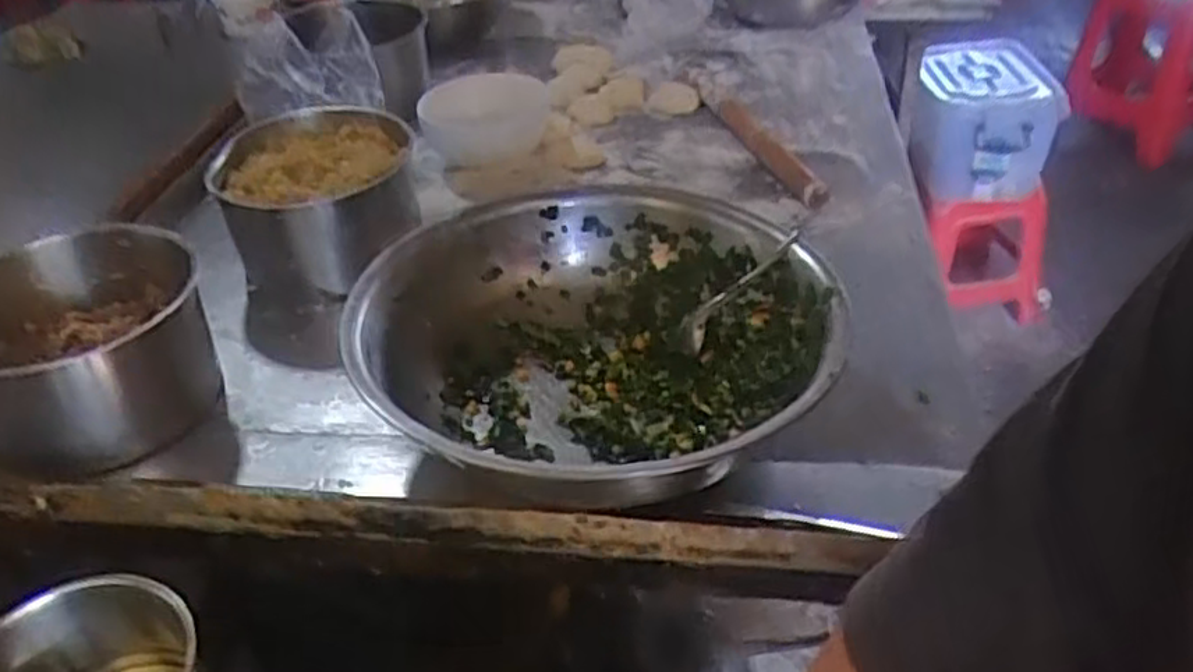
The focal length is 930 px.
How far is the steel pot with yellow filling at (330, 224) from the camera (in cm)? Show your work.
Edges: (208, 192), (415, 192)
Actual size ~ 22.2 cm
Apparent size = 415 - 208 = 207 px
Depth = focal length * actual size / apparent size = 930 * 22.2 / 207 = 99.7 cm
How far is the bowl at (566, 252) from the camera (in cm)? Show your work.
Edges: (337, 348), (845, 348)
Actual size ~ 41.7 cm
Apparent size = 845 - 337 = 508 px
Depth = focal length * actual size / apparent size = 930 * 41.7 / 508 = 76.3 cm
